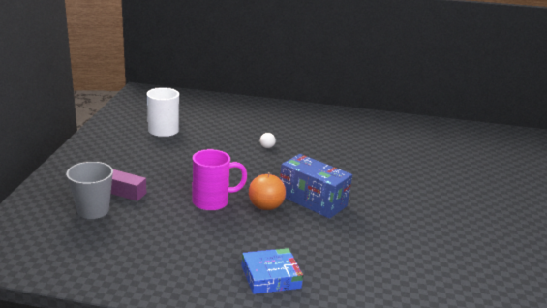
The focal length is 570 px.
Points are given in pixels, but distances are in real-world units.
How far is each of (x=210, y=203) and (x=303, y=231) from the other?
7.44 inches

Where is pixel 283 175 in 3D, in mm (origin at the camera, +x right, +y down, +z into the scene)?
(19, 45, 1175)

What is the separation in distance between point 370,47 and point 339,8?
0.137 m

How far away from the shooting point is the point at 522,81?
159.0 centimetres

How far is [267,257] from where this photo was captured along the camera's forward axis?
959 mm

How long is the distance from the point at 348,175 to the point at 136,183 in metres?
0.420

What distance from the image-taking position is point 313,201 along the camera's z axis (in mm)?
1149

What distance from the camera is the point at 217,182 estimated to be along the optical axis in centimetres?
110.2

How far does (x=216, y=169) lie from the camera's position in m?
1.088

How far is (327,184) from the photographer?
3.651ft

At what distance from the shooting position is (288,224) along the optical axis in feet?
3.631

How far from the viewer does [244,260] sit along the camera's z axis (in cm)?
95.3

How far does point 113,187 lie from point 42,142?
604 mm

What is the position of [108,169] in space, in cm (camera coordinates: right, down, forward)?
(-31.6, 2.8, 107.7)
